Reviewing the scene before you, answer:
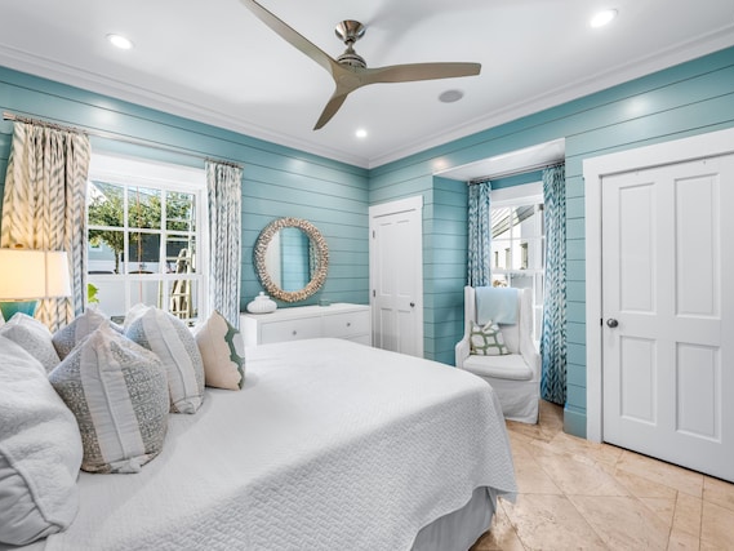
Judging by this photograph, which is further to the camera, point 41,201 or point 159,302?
point 159,302

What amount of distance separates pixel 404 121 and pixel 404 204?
0.93 meters

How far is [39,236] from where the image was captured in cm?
232

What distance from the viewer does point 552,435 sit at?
2.84 meters

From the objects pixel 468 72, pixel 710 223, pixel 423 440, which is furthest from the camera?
pixel 710 223

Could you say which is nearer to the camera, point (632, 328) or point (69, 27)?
point (69, 27)

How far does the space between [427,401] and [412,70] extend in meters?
1.64

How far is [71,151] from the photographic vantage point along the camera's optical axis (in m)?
2.45

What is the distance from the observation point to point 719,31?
7.01ft

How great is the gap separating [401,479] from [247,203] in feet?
9.55

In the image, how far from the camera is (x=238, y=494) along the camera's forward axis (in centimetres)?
90

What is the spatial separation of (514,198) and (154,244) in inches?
138

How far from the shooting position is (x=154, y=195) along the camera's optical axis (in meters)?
3.10

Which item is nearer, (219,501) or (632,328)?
(219,501)

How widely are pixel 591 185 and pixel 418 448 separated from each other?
7.81 feet

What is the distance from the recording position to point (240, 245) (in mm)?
3391

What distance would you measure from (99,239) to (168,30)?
166 centimetres

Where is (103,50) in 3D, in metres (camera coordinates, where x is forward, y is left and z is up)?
(2.26, 1.65, 1.40)

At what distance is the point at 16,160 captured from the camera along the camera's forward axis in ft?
7.34

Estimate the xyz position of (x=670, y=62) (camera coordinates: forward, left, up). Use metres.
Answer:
(2.37, -1.92, 1.35)

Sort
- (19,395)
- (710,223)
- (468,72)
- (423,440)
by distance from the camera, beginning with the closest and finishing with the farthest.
(19,395), (423,440), (468,72), (710,223)

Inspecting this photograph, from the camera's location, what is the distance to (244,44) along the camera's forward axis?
2.24 metres

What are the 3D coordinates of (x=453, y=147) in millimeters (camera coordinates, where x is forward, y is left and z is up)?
(3640, -849, 1261)
